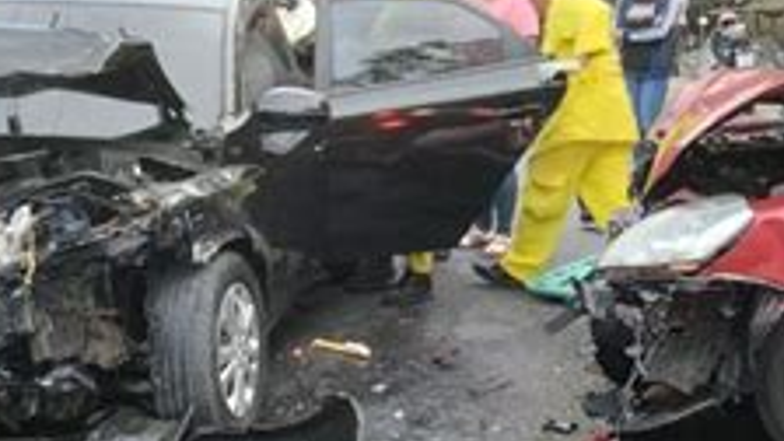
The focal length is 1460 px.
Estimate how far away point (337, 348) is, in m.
6.453
